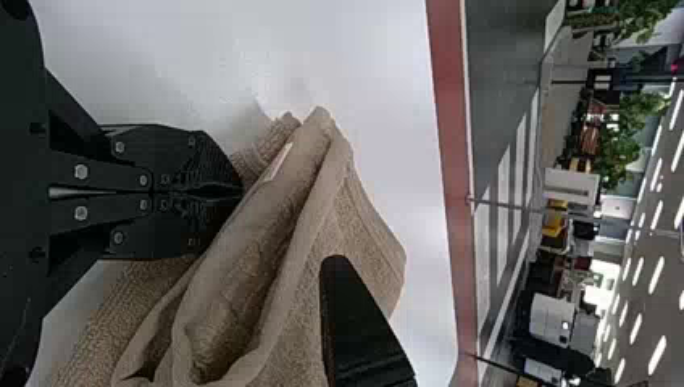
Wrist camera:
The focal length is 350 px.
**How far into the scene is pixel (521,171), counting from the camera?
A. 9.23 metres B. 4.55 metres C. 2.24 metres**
B.

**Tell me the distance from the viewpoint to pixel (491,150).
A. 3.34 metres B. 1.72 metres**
A.

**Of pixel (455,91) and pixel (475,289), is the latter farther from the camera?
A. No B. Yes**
B.

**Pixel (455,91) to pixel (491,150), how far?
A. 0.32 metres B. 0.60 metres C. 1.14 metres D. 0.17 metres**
C.

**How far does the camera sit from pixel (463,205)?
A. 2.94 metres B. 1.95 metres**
A.

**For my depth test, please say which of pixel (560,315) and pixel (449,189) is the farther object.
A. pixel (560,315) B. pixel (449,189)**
A.

